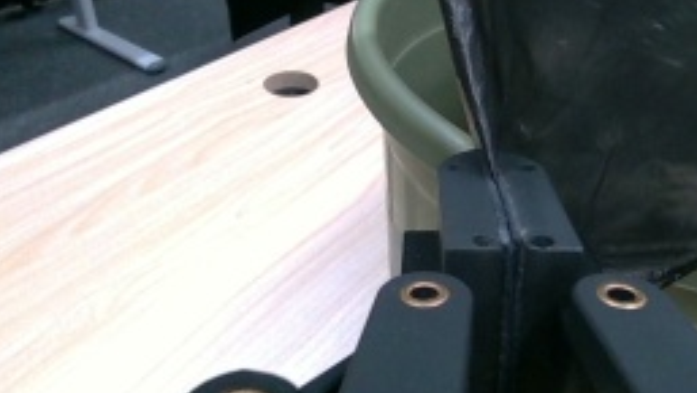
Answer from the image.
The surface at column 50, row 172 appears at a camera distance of 45 cm.
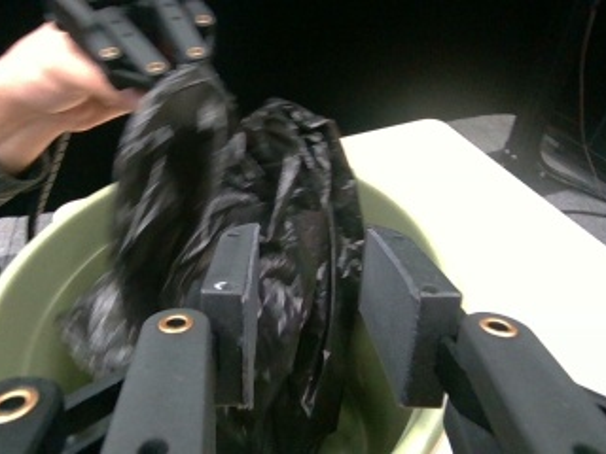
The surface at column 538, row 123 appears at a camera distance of 155 cm.
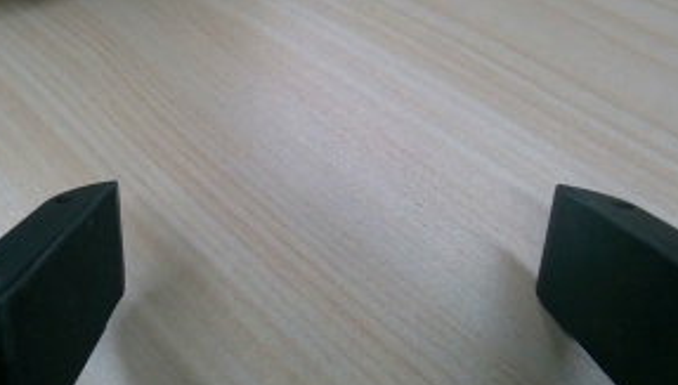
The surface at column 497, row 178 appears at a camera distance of 12 cm.
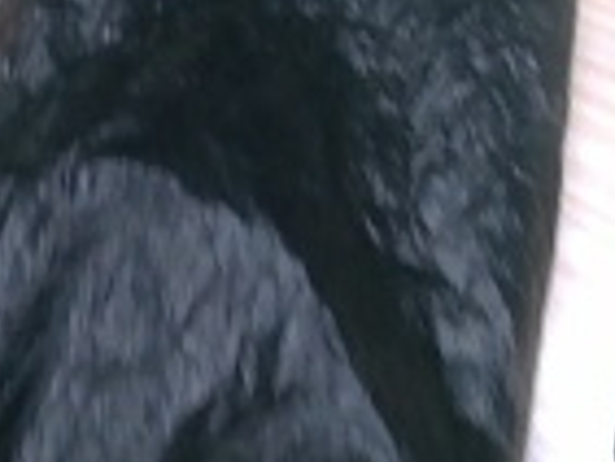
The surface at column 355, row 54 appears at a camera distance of 18 cm.
